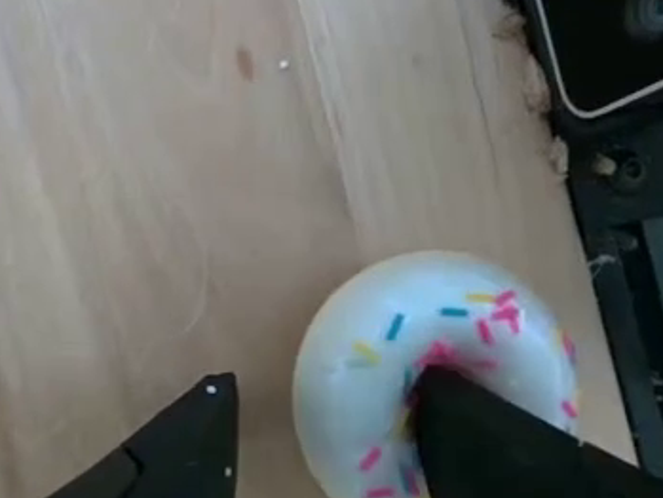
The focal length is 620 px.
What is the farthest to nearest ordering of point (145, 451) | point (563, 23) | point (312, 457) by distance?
point (563, 23) > point (312, 457) > point (145, 451)

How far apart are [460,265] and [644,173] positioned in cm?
4.9

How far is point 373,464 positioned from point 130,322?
0.162ft

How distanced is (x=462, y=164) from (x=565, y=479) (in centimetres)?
7.1

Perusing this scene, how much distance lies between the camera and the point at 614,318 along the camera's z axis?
0.416 feet

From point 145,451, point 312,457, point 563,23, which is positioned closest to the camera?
point 145,451

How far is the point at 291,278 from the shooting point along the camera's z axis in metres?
0.116

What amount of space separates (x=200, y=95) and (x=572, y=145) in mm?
73

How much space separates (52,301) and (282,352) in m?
0.043

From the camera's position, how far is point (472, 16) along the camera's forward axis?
0.130m

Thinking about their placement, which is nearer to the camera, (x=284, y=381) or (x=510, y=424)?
(x=510, y=424)

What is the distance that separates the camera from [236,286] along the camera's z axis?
0.113m

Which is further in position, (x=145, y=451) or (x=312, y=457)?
(x=312, y=457)

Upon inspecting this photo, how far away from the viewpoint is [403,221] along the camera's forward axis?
12.2cm

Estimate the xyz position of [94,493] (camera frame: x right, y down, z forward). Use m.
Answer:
(-0.025, 0.025, 0.060)

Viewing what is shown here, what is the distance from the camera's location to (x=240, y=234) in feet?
0.376

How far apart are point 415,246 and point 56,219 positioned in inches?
2.66

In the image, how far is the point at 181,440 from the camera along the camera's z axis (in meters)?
0.074

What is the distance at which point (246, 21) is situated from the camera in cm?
11.9

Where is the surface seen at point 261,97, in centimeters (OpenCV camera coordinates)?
(-1.4, -2.9, 11.8)

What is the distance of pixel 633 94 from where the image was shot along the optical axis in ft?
0.347

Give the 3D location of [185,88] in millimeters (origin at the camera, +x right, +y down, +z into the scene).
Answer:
(-28, -30, 115)
